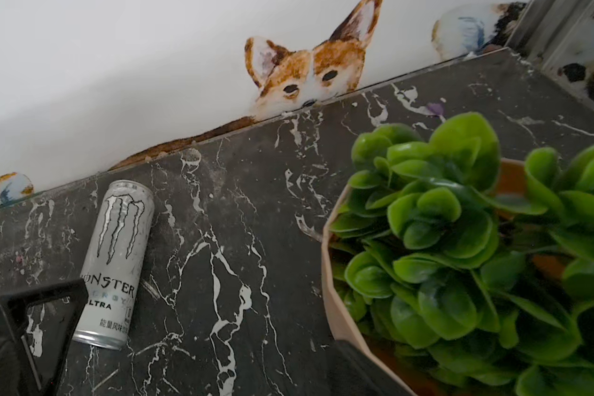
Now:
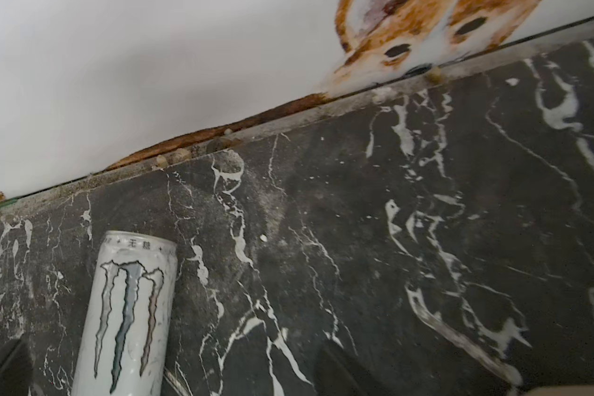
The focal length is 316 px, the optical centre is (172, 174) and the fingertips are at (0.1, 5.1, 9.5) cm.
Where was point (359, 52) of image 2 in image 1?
[267, 88]
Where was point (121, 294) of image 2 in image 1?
[117, 211]
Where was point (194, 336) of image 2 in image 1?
[163, 258]
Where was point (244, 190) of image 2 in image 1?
[200, 170]
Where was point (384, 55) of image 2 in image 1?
[283, 91]
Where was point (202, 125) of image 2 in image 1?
[176, 136]
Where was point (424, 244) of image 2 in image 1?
[306, 191]
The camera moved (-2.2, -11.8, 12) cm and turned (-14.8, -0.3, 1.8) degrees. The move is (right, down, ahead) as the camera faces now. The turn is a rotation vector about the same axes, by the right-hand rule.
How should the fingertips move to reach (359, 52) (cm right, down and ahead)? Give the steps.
Match in image 1: (267, 88)
Lens distortion: small
Corrected for the turn = (267, 88) rotated by (14.8, 0.3, -1.8) degrees = (275, -12)
Shift in x = 275 - 359 = -84 px
Pixels from centre = 275 - 172 = 103 px
Depth = (focal length * move right - pixels from centre * move ahead) / shift = (316 * (-2.2) - 103 * 12) / (-84) = (-695.2 - 1236) / (-84) = -1931.2 / (-84) = 23.0 cm
Right of the camera ~ 13.7 cm
Down from the camera ~ -8.4 cm
From the fingertips = (right, down, depth) - fingertips = (13.7, -8.4, 23.0) - (0.1, 5.1, 9.5) = (13.6, -13.5, 13.5) cm
Is that point where the fingertips would close? no
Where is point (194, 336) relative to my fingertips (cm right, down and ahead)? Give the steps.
Match in image 1: (163, 258)
Lens distortion: small
Corrected for the turn = (163, 258) rotated by (14.8, 0.3, -1.8) degrees = (166, 175)
Shift in y = 175 - 336 = -161 px
Pixels from centre = 175 - 174 = 1 px
Depth = (focal length * move down - pixels from centre * move ahead) / shift = (316 * (-11.8) - 1 * 12) / (-161) = (-3728.8 - 12) / (-161) = -3740.8 / (-161) = 23.2 cm
Right of the camera ~ 1.6 cm
Down from the camera ~ 11.1 cm
From the fingertips = (right, down, depth) - fingertips = (1.6, 11.1, 23.2) - (0.1, 5.1, 9.5) = (1.5, 6.0, 13.7) cm
Is that point where the fingertips would close? no
